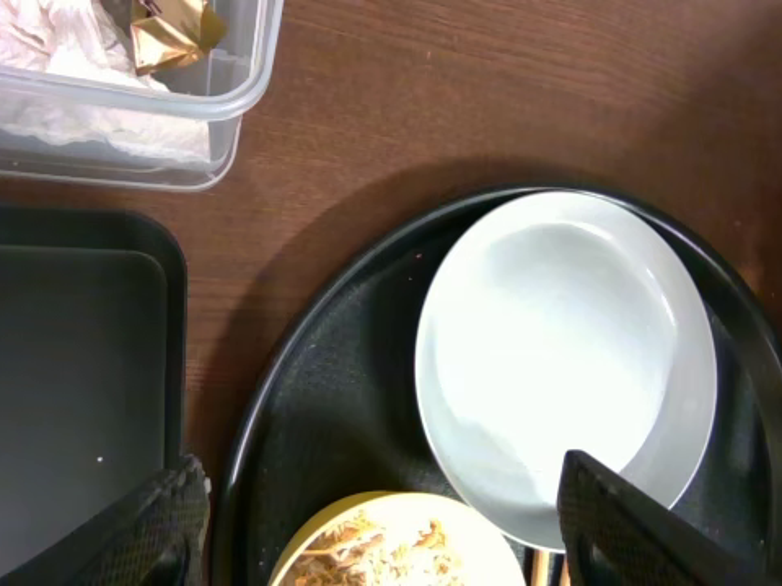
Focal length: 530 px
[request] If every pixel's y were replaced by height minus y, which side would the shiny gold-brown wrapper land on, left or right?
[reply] left
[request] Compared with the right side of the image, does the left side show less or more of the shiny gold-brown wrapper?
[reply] more
